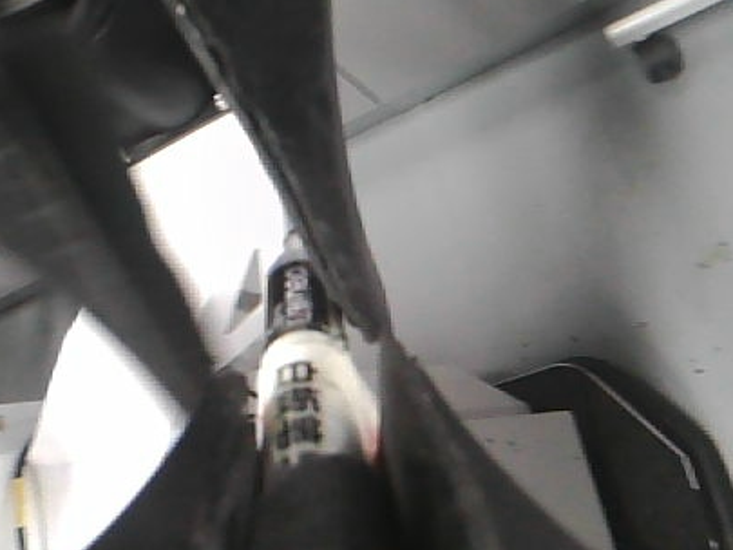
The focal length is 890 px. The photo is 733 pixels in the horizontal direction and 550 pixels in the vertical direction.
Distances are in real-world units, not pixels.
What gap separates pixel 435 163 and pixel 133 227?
1.14 m

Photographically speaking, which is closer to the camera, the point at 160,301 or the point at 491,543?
the point at 491,543

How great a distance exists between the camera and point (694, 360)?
1.01 m

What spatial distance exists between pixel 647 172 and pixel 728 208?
10.4cm

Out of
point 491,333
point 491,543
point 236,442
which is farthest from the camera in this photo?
point 491,333

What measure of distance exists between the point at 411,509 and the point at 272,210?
1.325ft

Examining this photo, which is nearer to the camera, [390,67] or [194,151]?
[194,151]

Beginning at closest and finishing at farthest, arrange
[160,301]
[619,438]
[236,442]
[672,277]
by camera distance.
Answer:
[236,442] < [160,301] < [619,438] < [672,277]

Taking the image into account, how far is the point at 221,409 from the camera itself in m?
0.10

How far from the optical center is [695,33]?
3.641 ft

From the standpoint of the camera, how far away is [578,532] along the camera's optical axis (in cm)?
82.9

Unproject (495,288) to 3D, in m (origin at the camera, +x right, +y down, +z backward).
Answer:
(0.164, 0.016, -1.162)

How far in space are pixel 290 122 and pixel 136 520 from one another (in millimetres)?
75

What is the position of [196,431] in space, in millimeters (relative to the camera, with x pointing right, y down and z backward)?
(-18, 17, -97)

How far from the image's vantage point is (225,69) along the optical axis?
0.432ft

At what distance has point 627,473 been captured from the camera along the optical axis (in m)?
0.94

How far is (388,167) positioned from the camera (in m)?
1.29

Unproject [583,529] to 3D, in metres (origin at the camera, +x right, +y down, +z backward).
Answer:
(0.193, 0.226, -0.843)

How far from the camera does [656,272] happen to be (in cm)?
106.0

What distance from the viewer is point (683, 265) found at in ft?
3.43

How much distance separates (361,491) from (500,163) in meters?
1.14
